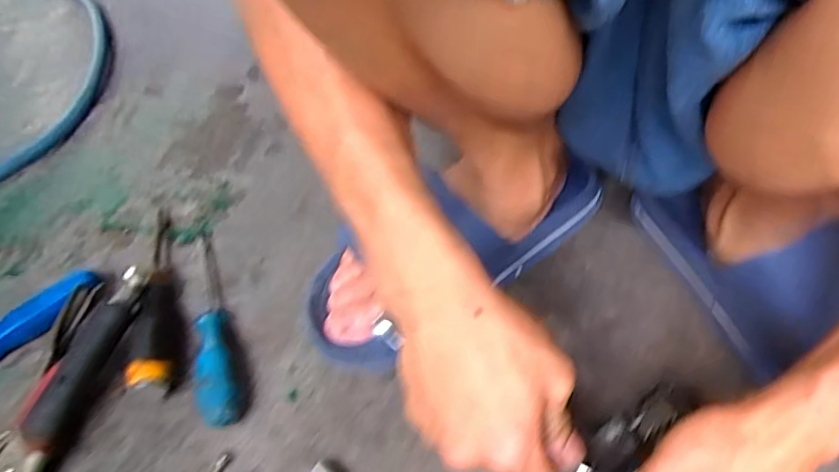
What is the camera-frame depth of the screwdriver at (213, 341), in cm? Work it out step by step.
Edge pixels: (201, 234), (228, 426)
Real span across the view ≈ 15.2 cm
Span in pixels = sqrt((228 - 201)^2 + (426 - 234)^2) = 194 px
Focal length ≈ 580 px
Depth = focal length * real span / span in pixels = 580 * 15.2 / 194 = 45.4 cm
